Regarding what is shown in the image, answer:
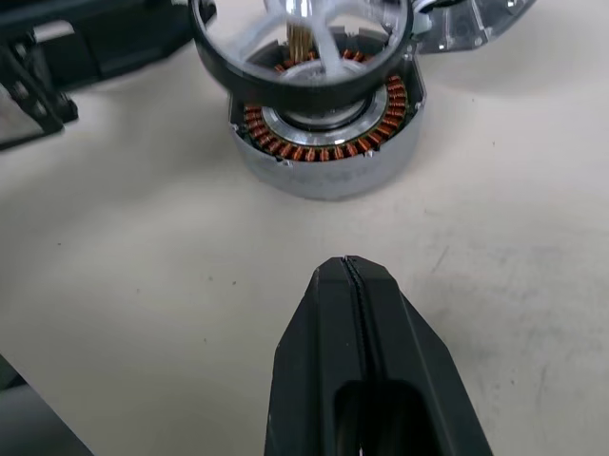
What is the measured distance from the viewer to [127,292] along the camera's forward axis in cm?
16.0

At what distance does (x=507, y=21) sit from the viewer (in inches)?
5.54

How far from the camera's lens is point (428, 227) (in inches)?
6.16

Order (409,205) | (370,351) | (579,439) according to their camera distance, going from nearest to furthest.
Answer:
(370,351) < (579,439) < (409,205)

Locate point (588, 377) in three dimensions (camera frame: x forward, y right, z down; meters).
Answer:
(0.125, 0.096, 0.050)

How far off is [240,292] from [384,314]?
0.093 m

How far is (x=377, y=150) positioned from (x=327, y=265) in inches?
3.16

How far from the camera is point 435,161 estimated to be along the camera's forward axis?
171 mm

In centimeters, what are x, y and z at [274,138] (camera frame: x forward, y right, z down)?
(16.3, -1.2, -3.9)

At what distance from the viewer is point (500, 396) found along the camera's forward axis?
0.125 m

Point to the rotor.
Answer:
(302, 39)

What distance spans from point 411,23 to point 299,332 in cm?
13.8

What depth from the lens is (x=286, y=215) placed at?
167mm

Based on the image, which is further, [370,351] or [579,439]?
[579,439]

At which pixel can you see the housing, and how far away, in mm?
(329,142), 157 mm

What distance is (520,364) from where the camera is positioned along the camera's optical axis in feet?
0.422

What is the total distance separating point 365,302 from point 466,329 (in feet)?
0.274

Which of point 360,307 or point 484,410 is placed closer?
point 360,307

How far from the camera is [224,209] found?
17.4 cm
